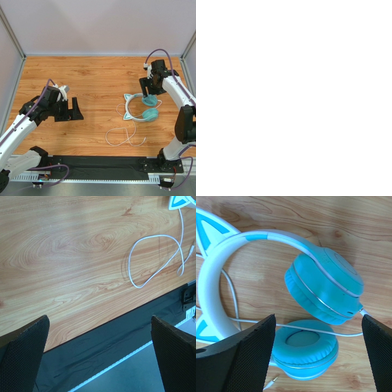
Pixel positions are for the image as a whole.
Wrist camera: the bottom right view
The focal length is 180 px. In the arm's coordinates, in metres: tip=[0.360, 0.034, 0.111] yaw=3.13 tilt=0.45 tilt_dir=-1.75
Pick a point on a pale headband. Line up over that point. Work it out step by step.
Pale headband: pixel (213, 273)
Where the gripper would land: (318, 305)
Gap right in the image: about -0.124 m
Gap up in the image: about 0.012 m
Image right, in the arm's axes = (cos(yaw), sin(yaw)) = (cos(3.13), sin(3.13)) = (-1.000, 0.012)
Image up, in the arm's axes = (-sin(yaw), cos(yaw)) = (-0.012, -1.000)
Move = gap right * image right + gap up * image up = -0.124 * (-1.000, 0.012) + 0.012 * (-0.012, -1.000) = (0.124, -0.013) m
Target = tip + move = (0.360, 0.034) + (0.124, -0.013) = (0.484, 0.021) m
Distance to move = sqrt(0.124^2 + (-0.013)^2) = 0.125 m
Lined up already (within 0.02 m)? 0.125 >= 0.02, so no
